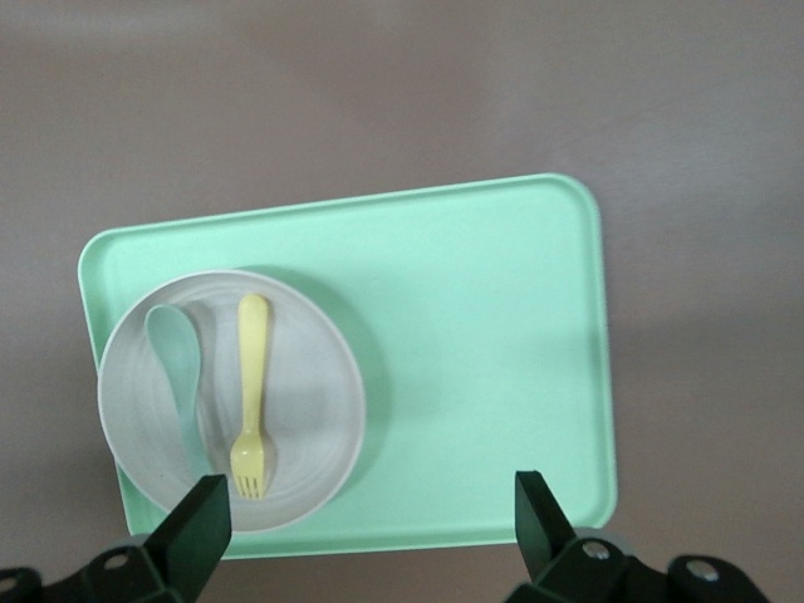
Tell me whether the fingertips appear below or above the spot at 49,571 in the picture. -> Above.
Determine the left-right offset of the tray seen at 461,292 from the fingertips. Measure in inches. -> 2.1 in to the right.
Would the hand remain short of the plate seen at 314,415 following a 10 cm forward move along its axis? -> Yes.
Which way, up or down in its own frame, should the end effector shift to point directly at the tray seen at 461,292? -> Up.
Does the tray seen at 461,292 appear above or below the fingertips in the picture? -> Above.
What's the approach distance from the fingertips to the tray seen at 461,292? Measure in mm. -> Around 191 mm.
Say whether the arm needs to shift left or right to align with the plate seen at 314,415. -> Left.
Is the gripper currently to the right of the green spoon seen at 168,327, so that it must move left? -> Yes.
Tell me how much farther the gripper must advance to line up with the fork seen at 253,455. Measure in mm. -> Around 193 mm.
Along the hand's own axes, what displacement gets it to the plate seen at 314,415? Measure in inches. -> 2.2 in to the left / 1.9 in down / 7.8 in forward.
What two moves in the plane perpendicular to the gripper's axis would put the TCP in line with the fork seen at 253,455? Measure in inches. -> 4.0 in to the left / 3.0 in down.
